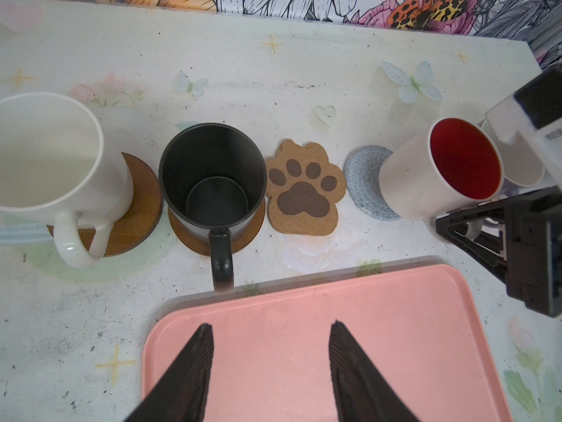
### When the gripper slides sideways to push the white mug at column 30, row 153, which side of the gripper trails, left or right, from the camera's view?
right

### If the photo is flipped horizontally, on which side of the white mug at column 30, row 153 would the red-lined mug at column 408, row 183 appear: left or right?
left

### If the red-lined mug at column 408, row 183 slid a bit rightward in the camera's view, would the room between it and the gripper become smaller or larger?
larger

